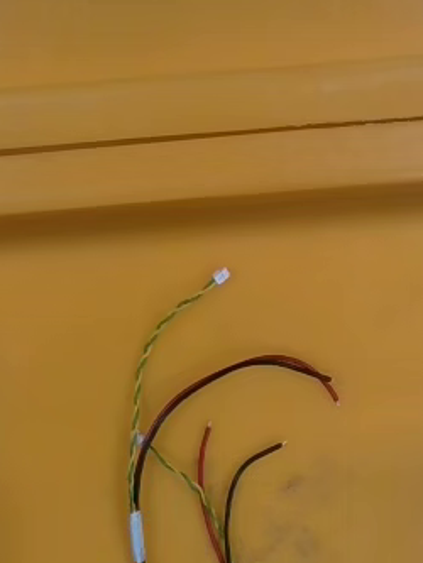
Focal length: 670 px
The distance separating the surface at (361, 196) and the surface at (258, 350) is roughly 66 millimeters.
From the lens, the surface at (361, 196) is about 245 millimeters away.
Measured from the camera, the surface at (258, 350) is 251 millimeters away.
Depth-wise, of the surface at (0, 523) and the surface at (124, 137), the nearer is the surface at (124, 137).
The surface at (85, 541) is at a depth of 258 millimeters.
